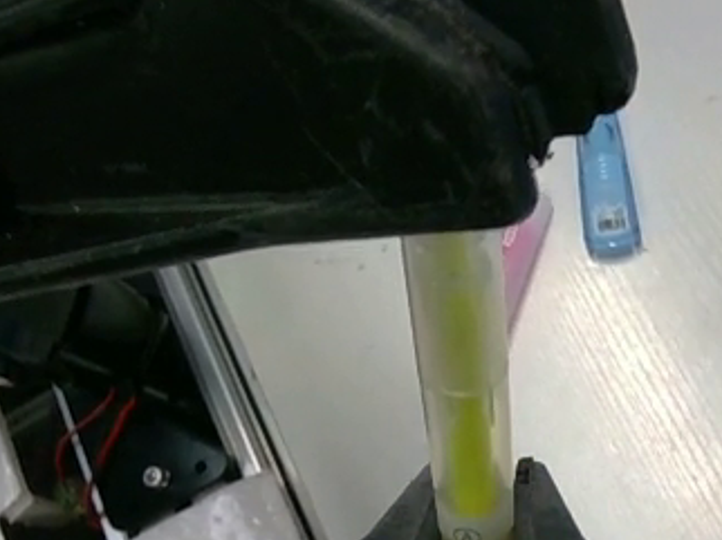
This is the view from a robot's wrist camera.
Checking the point at (x=534, y=503) against the point at (x=687, y=476), the farther from the camera turns out to be the point at (x=687, y=476).
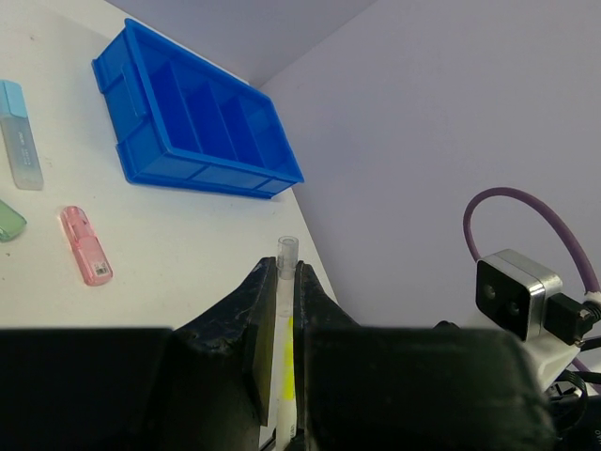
Checking the point at (x=593, y=198) against the point at (x=7, y=248), the farther from the camera turns out to be the point at (x=593, y=198).
